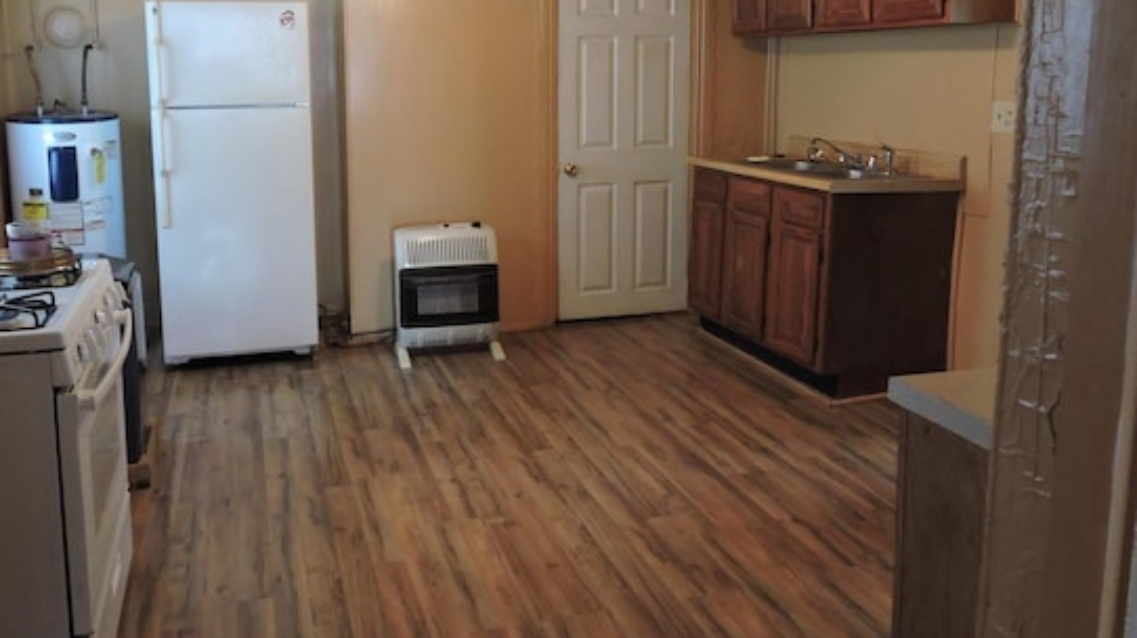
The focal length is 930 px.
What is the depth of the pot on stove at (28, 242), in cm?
242.8
